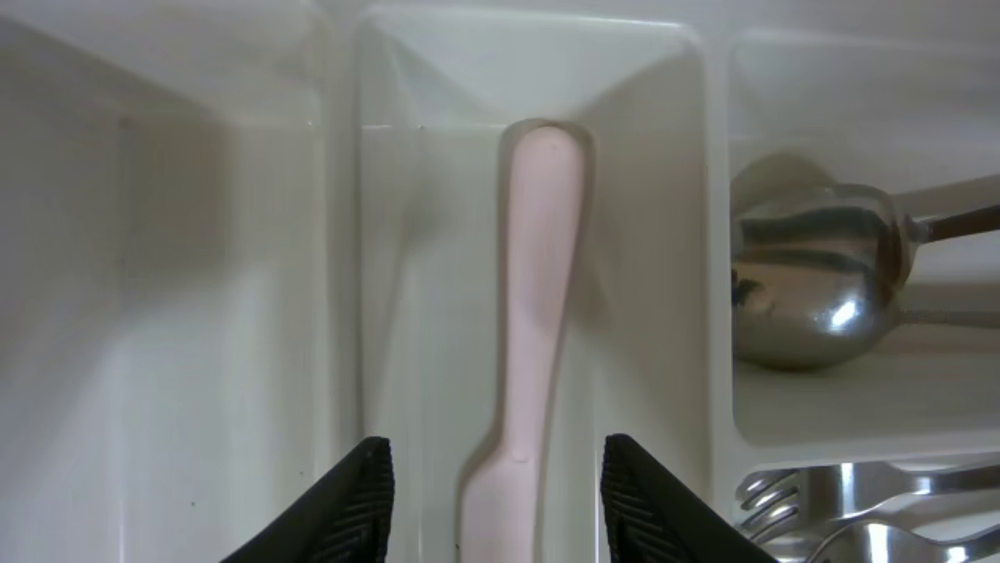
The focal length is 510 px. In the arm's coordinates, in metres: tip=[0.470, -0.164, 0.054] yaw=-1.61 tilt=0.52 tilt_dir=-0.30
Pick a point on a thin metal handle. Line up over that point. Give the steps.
Thin metal handle: pixel (942, 232)
Spot straight below the gripper: (470, 404)
Error right in the image ≈ 0.157 m
Error up in the image ≈ 0.055 m
Image right, in the arm's axes = (cos(yaw), sin(yaw)) = (cos(-1.61), sin(-1.61)) = (-0.039, -0.999)
Image up, in the arm's axes = (-sin(yaw), cos(yaw)) = (0.999, -0.039)
Move = error right * image right + error up * image up = 0.157 * (-0.039, -0.999) + 0.055 * (0.999, -0.039) = (0.049, -0.159) m
New position = tip + move = (0.470, -0.164) + (0.049, -0.159) = (0.519, -0.323) m
Distance to move = sqrt(0.049^2 + (-0.159)^2) = 0.166 m
Lined up before moving (within 0.02 m)? 0.166 >= 0.02, so no
